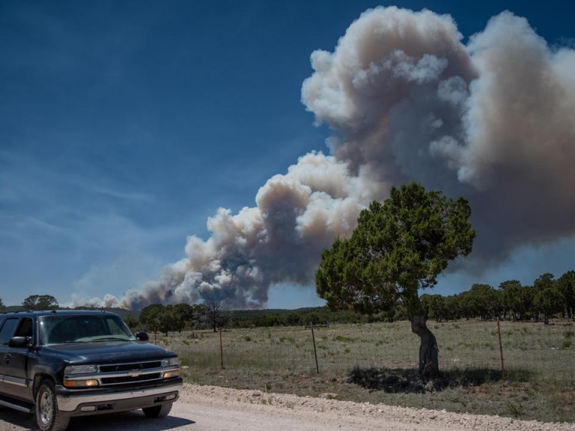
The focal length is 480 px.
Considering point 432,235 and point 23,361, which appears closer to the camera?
point 23,361

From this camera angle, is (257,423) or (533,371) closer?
(257,423)

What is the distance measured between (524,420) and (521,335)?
1354 inches

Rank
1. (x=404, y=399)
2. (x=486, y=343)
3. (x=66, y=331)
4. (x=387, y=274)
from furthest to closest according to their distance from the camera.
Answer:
(x=486, y=343), (x=387, y=274), (x=404, y=399), (x=66, y=331)

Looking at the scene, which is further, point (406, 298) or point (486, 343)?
point (486, 343)

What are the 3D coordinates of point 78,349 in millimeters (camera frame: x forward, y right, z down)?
(8577, -3679, 2358)

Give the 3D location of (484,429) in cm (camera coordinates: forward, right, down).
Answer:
(908, 376, 409)

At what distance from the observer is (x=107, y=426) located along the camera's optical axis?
893cm

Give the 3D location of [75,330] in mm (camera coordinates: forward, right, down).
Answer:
(9528, -4131, 2253)

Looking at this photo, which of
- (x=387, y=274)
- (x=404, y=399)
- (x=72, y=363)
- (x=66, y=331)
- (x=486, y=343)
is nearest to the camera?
(x=72, y=363)

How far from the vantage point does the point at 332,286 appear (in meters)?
17.6

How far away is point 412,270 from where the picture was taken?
15.8 metres

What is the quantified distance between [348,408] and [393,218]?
7.87 meters

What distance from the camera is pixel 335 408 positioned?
11.4 metres

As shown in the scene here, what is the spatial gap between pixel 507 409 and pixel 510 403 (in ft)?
2.08

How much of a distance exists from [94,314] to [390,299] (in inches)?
391

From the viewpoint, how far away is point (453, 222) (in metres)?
16.9

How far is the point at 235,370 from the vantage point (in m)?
20.8

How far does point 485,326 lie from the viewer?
62520 mm

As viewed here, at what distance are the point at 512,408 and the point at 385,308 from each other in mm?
6630

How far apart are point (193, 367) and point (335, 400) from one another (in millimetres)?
11185

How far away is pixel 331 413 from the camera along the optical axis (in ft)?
35.3

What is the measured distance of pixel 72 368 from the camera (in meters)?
7.88
